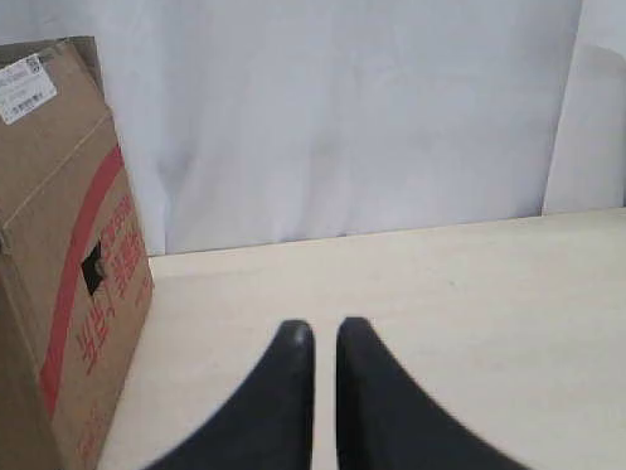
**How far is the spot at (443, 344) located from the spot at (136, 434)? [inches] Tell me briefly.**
That's roughly 9.5 inches.

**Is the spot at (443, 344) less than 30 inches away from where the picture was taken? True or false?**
True

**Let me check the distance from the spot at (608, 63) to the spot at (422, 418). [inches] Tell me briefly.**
26.6 inches

